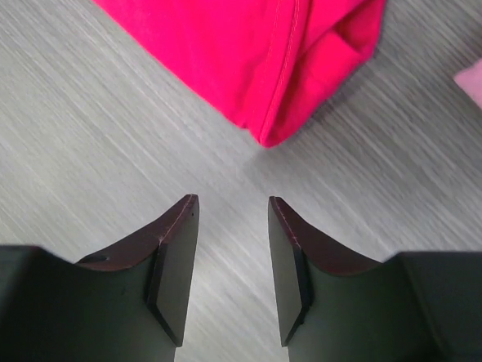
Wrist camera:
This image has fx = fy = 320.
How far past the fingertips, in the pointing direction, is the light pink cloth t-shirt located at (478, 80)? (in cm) Approx. 2.4 cm.
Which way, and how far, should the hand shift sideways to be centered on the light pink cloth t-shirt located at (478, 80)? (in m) My estimate is 0.098 m to the right.
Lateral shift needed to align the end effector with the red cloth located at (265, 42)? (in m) Best guess: 0.016 m to the right.
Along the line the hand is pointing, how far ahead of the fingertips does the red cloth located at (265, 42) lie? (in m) Around 0.060 m forward.
